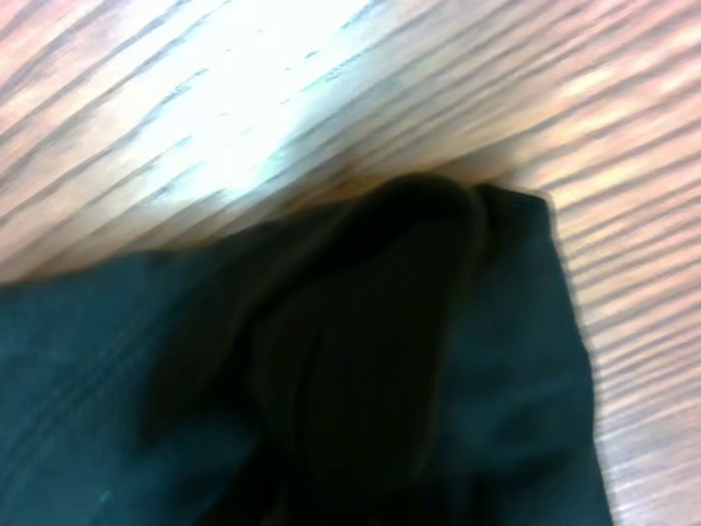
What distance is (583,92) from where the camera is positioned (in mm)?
131

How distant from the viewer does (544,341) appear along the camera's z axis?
145 mm

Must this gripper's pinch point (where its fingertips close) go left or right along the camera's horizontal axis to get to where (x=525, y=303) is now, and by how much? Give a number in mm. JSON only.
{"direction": "right", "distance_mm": 56}

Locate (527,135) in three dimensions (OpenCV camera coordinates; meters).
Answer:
(0.049, -0.036, 0.134)

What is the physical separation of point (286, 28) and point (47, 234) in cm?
9.6

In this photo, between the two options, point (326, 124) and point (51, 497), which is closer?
point (326, 124)

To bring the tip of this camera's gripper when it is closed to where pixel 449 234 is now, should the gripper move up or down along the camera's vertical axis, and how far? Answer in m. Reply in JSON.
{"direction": "up", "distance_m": 0.042}

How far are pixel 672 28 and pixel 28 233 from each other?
19.2 cm

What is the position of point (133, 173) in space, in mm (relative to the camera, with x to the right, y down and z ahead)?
(-64, -27, 137)

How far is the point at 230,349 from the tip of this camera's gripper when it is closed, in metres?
0.06

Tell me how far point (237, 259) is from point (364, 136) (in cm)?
5.2

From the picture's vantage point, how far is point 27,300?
14.7 cm

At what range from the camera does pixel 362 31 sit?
0.13m

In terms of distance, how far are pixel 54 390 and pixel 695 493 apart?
0.23m

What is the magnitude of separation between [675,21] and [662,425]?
0.12 metres

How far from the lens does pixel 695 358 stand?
0.15 metres

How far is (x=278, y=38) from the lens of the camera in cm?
12.6

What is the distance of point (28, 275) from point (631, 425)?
0.668ft

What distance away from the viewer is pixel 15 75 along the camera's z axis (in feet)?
0.42

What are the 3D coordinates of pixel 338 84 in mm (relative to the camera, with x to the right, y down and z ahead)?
(-4, -49, 130)

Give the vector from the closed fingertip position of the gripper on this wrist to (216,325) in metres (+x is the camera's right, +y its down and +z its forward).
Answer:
(-0.036, -0.015, 0.049)

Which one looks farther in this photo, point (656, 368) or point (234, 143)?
point (656, 368)

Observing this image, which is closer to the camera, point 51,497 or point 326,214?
point 326,214

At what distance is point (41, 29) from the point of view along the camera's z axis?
125 mm

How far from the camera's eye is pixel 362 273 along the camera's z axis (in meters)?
0.14
